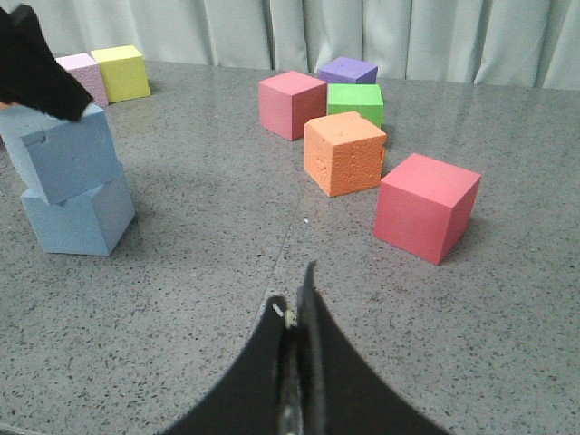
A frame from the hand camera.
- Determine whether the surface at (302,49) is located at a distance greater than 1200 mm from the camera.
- nope
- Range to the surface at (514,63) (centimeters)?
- 68.0 cm
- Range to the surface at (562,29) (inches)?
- 25.2 in
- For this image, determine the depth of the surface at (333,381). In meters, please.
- 0.074 m
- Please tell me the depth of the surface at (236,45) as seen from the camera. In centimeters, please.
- 75.3 cm
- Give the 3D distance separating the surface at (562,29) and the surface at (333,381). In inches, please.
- 29.2 in
